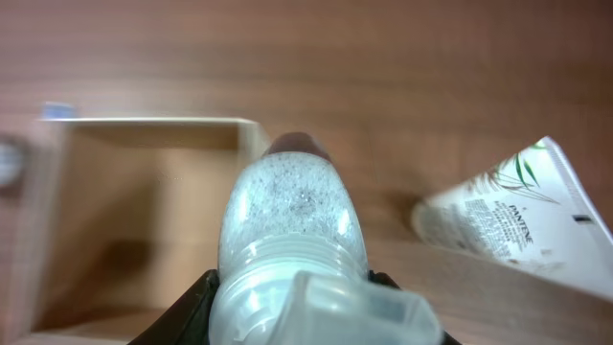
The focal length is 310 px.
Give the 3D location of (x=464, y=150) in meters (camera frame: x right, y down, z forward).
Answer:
(0.181, -0.023, 0.350)

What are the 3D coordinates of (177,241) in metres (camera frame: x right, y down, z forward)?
(-0.145, 0.081, 0.356)

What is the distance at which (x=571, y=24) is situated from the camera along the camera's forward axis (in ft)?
1.20

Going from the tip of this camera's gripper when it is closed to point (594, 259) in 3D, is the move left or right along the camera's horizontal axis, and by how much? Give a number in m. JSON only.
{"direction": "right", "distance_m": 0.135}

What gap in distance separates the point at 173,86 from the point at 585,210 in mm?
404

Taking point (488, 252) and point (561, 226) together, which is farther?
point (488, 252)

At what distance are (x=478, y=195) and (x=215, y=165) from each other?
0.28 meters

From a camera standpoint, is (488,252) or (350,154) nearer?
(488,252)

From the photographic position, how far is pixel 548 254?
0.529 feet

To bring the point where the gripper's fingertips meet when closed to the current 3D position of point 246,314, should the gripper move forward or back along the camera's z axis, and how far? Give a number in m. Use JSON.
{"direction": "back", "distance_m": 0.019}

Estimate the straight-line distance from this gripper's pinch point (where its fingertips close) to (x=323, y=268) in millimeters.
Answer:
15

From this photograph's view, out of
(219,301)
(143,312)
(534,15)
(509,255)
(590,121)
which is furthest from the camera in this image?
(534,15)

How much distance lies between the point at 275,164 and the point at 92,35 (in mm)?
443

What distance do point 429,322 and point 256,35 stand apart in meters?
0.40

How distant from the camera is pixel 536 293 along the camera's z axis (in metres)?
0.32

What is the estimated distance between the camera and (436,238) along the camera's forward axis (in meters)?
0.28

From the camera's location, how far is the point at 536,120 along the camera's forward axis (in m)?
0.35

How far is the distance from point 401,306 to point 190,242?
0.33 meters

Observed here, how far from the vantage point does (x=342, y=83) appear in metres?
0.38

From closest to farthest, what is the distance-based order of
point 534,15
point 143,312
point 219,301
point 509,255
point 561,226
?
point 219,301, point 561,226, point 509,255, point 143,312, point 534,15

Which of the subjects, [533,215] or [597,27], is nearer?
[533,215]

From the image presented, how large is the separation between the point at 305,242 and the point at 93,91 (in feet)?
1.40

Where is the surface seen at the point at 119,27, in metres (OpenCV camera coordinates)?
(-0.247, -0.192, 0.411)

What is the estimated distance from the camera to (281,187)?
0.11 m

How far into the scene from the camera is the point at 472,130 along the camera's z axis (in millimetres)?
353

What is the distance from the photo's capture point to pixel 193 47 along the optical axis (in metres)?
0.40

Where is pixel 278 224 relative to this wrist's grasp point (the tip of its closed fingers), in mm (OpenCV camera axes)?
(-8, -18, 5)
